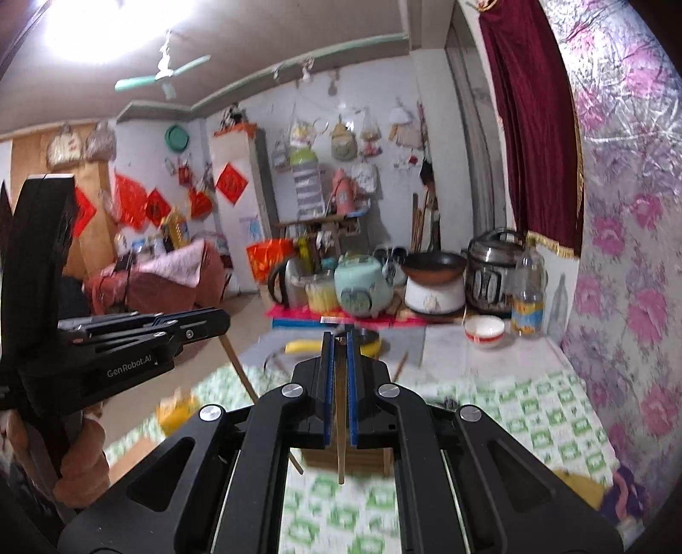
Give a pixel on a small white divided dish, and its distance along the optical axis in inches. The camera can't see the small white divided dish from here.
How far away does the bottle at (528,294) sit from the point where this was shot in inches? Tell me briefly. Roughly 24.0in.
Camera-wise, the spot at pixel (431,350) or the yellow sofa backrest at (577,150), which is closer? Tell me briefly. I don't see a yellow sofa backrest.
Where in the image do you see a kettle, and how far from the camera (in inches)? (289,276), 44.7in
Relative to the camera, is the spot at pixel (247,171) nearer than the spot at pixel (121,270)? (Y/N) N
